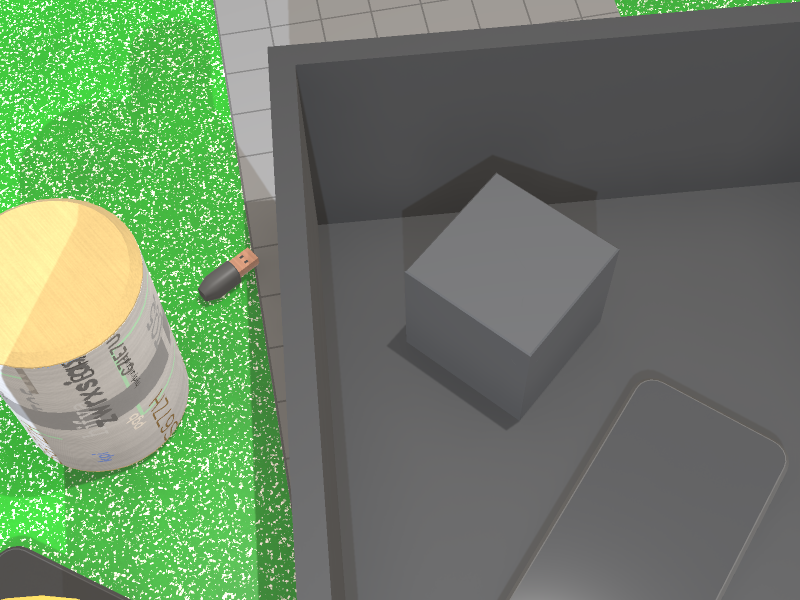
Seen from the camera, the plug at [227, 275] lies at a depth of 0.555 m.
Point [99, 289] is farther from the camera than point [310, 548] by 0.062 m.
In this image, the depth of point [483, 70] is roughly 0.491 m.
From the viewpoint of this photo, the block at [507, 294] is 0.484 m away.
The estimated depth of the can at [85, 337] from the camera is 0.431 m.
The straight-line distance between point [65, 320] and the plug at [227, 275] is 0.129 m.
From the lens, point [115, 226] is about 0.454 m away.
